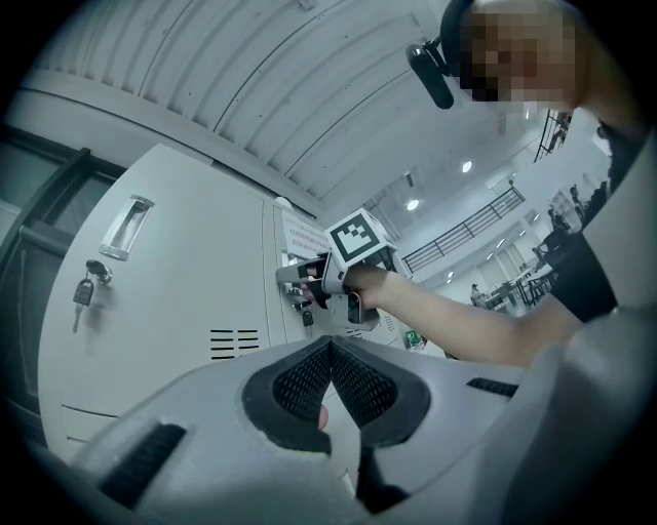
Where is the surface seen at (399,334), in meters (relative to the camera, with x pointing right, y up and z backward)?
(0.310, -0.332, -0.609)

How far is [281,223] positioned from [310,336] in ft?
0.914

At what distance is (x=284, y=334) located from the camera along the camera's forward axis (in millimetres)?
230

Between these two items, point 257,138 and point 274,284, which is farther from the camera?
point 257,138

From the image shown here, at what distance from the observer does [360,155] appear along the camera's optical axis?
133.6cm

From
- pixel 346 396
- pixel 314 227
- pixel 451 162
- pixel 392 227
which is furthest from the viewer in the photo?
pixel 392 227

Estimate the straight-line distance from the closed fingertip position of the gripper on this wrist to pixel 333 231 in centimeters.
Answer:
13.5

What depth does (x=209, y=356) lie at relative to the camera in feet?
0.444

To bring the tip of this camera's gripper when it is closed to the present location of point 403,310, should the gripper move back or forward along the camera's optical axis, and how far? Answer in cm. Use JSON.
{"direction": "forward", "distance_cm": 7.9}

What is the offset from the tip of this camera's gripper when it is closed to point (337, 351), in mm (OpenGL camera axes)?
(-3, -7, 17)

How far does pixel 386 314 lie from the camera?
0.609m

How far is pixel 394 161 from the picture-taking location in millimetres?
1348

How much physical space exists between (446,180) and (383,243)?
5744 mm

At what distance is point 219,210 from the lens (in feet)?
0.816

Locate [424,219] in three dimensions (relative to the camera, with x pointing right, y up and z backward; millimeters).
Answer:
(3663, 1526, -5342)

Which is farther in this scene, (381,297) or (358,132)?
(358,132)

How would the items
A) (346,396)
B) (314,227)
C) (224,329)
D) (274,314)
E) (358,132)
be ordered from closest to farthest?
(346,396) → (224,329) → (274,314) → (314,227) → (358,132)

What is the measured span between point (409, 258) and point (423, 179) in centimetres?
297.3

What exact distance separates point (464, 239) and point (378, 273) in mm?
6912

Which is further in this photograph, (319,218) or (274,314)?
(319,218)

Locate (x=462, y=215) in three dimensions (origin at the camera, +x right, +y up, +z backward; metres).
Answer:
(4.973, 1.635, -4.644)

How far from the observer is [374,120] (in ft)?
3.470

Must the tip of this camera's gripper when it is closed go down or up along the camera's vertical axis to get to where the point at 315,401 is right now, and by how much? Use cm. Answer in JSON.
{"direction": "down", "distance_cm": 3.8}

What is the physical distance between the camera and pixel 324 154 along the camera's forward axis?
4.151 feet

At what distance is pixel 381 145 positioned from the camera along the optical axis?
1267 mm

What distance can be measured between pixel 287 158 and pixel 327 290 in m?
1.428

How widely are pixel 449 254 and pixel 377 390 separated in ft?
21.956
